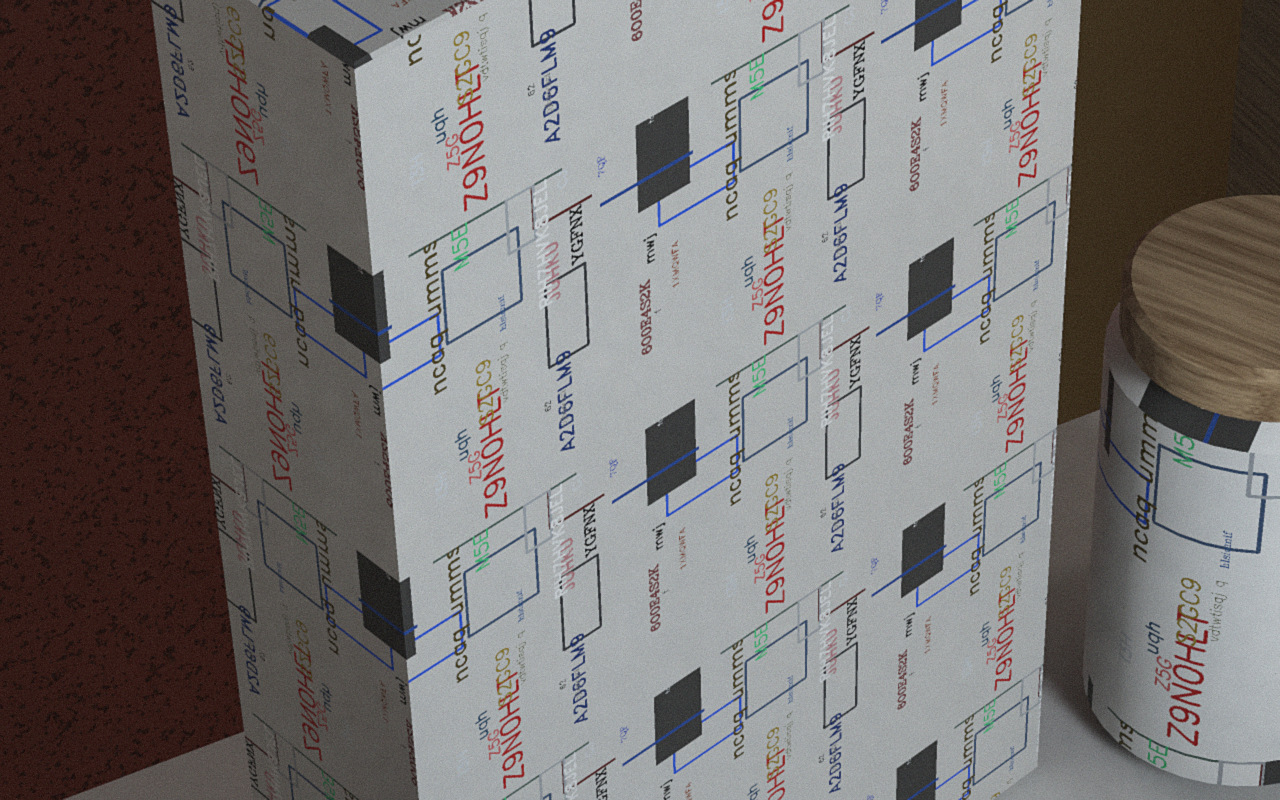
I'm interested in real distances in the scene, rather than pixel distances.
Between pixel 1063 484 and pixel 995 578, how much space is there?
139 mm

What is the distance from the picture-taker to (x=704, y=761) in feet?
2.751

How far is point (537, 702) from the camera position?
0.785 metres

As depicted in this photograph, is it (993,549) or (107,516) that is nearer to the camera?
(993,549)

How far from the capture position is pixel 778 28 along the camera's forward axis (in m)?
0.735

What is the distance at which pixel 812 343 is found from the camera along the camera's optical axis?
31.18 inches

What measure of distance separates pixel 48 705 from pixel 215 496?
0.486 m

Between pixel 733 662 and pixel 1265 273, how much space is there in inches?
6.07

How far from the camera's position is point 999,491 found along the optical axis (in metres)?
0.870

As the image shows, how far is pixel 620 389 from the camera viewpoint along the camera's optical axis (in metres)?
0.754

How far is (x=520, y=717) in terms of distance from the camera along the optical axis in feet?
2.569

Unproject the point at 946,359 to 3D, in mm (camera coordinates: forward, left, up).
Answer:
(830, -64, 8)

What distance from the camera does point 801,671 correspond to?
0.849m

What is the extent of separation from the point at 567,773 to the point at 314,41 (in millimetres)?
199

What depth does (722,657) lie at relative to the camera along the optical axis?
0.824m

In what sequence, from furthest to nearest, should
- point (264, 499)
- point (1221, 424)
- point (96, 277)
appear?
1. point (96, 277)
2. point (1221, 424)
3. point (264, 499)

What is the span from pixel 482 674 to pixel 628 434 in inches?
2.15

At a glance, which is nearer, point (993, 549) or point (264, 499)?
point (264, 499)

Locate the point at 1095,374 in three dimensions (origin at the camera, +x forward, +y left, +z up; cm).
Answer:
(187.8, -21.6, 1.2)

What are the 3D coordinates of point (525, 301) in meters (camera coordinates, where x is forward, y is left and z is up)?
(0.721, 0.021, 0.018)

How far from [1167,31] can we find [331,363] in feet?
3.697

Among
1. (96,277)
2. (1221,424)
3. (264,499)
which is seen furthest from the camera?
(96,277)

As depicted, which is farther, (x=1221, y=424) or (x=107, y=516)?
(x=107, y=516)
